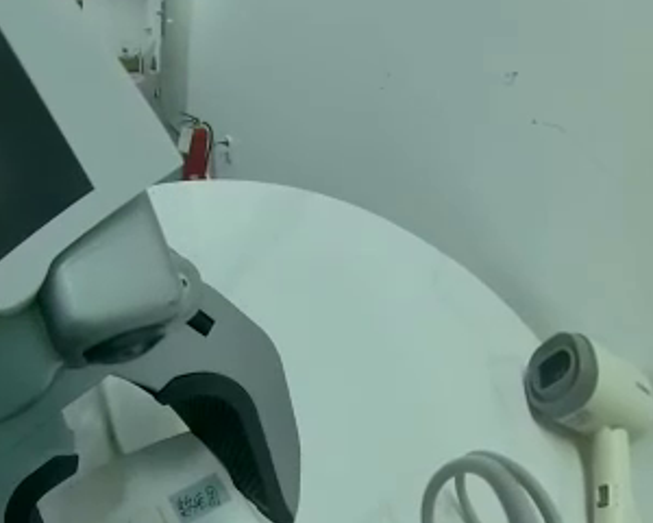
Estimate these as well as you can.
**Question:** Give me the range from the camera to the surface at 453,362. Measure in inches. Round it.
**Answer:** approximately 11 in

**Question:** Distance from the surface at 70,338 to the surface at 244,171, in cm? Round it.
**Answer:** approximately 136 cm

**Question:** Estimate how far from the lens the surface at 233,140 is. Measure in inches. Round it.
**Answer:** approximately 56 in

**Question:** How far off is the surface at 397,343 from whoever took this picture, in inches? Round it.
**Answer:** approximately 11 in

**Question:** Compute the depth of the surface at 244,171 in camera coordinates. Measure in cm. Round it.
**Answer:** approximately 132 cm

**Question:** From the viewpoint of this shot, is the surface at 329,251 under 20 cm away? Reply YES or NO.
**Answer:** NO

